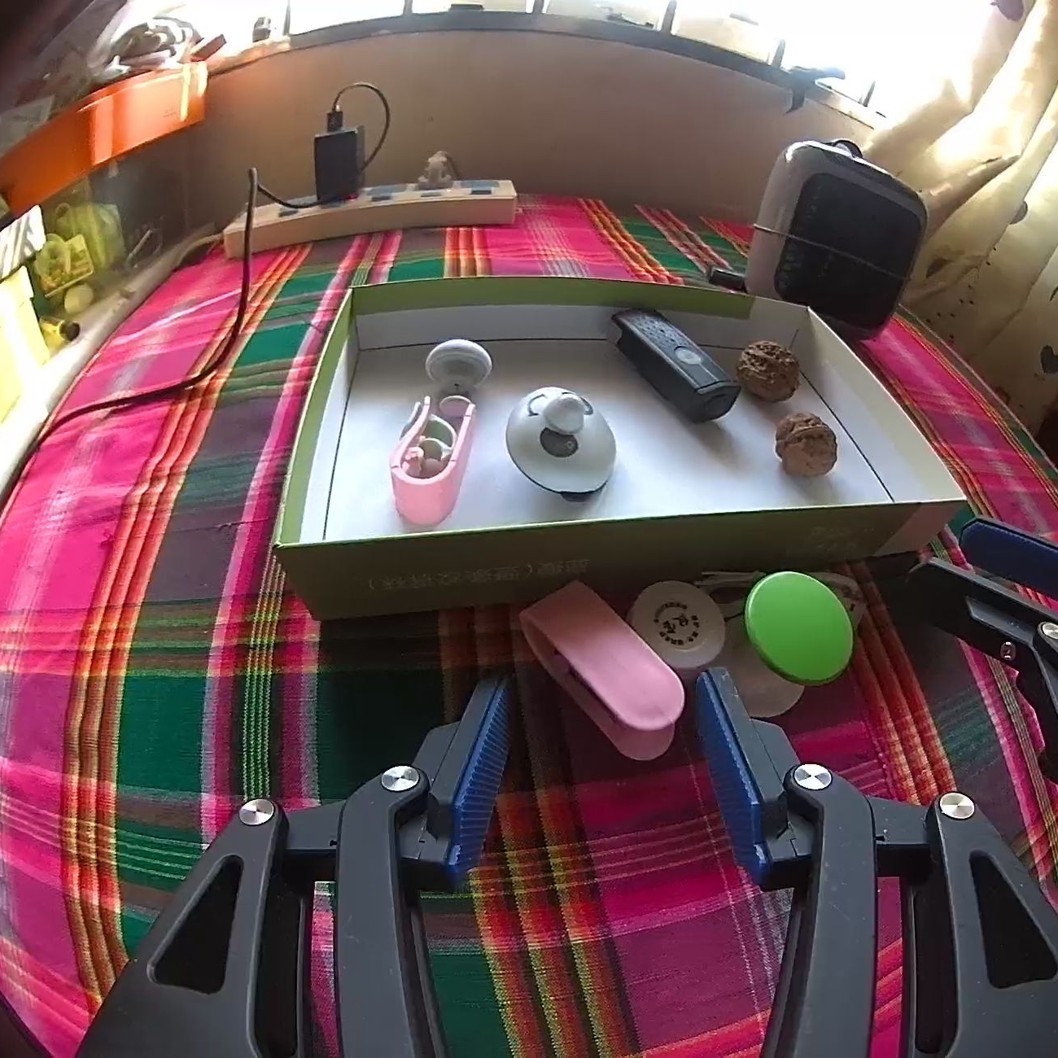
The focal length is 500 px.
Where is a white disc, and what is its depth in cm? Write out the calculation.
Pixel: (675, 626)
Endpoints: (646, 587), (716, 657)
Size in the image = sqrt((716 - 646)^2 + (657 - 587)^2) = 99 px
Actual size ≈ 2.6 cm
Depth = focal length * actual size / size in the image = 500 * 2.6 / 99 = 13.1 cm
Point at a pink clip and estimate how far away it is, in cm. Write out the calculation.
Pixel: (604, 666)
Endpoints: (544, 598), (672, 740)
Size in the image = sqrt((672 - 544)^2 + (740 - 598)^2) = 191 px
Actual size ≈ 4.7 cm
Depth = focal length * actual size / size in the image = 500 * 4.7 / 191 = 12.3 cm
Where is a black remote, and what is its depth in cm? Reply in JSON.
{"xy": [673, 367], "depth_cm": 19.5}
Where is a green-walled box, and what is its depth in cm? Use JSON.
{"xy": [604, 561], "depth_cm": 13.4}
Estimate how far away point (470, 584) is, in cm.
12.9
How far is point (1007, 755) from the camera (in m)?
0.14
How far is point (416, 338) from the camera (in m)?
0.21
